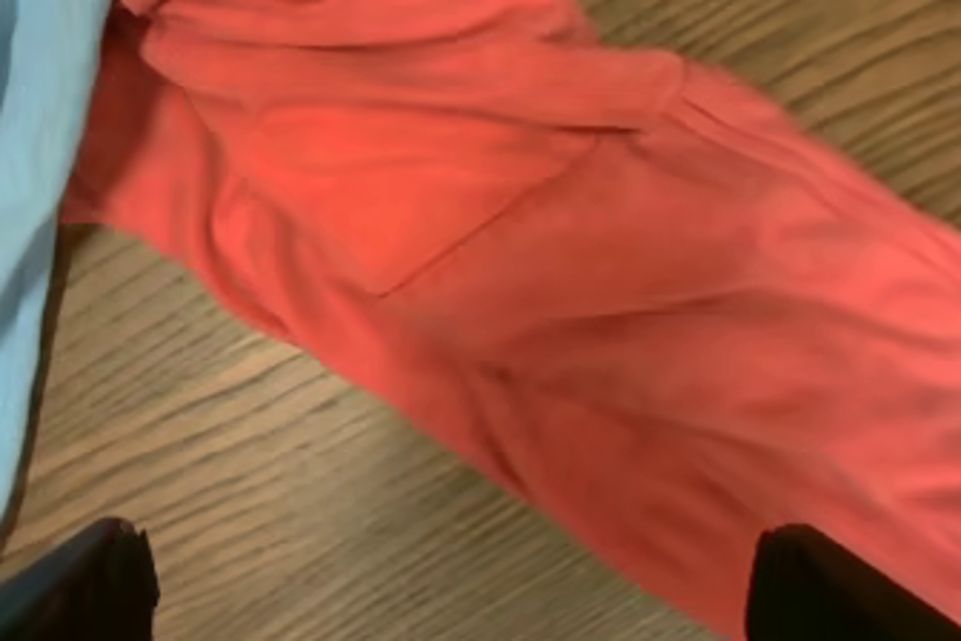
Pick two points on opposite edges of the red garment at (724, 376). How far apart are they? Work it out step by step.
Actual size ≈ 14.7 cm
Edge pixels: (607, 559), (856, 172)
Size in the image = √((856 - 607)² + (559 - 172)²) = 460 px
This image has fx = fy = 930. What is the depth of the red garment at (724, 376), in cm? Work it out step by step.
Depth = focal length × actual size / size in the image = 930 × 14.7 / 460 = 29.7 cm
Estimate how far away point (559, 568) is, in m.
0.302
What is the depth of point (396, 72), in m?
0.289
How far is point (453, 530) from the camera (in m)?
0.302
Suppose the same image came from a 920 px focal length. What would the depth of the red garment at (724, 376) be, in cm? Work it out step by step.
Depth = focal length × actual size / size in the image = 920 × 14.7 / 460 = 29.4 cm
